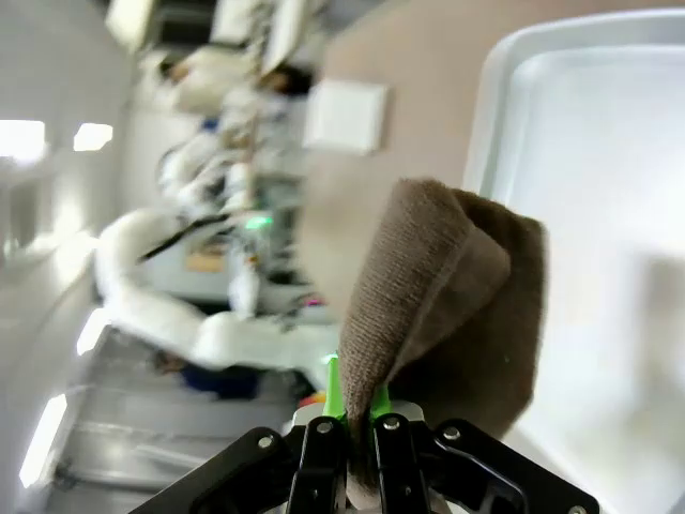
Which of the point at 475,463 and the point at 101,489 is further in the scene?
the point at 101,489

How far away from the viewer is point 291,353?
0.922 meters

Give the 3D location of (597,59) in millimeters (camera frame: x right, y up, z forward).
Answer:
(200, 161, 230)

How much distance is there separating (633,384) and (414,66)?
48.4 centimetres

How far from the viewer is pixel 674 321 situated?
0.178 meters

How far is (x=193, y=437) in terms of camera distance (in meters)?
3.382

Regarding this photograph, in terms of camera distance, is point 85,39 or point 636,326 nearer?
point 636,326

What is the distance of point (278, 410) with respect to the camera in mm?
4061

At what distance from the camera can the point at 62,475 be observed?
237.2 cm

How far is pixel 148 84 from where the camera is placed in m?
4.374

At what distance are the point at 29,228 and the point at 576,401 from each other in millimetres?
3309

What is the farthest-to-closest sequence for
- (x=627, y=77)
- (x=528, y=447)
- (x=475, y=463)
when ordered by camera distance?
1. (x=528, y=447)
2. (x=627, y=77)
3. (x=475, y=463)

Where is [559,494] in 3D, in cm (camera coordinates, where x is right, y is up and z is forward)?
(4.9, -5.2, 6.8)

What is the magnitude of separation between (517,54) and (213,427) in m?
4.030

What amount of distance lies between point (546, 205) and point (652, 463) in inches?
8.56

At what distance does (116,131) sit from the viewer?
4237mm

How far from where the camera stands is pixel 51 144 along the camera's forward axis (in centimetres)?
253.3

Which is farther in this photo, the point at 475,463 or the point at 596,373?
the point at 596,373

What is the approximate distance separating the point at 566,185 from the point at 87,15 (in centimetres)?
409.6

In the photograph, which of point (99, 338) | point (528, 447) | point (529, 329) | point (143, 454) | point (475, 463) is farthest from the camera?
point (99, 338)

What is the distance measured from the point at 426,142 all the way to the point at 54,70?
3328 mm

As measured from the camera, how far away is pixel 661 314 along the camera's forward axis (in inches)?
7.42

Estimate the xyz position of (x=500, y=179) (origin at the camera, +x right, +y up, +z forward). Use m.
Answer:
(0.148, 0.080, 0.341)
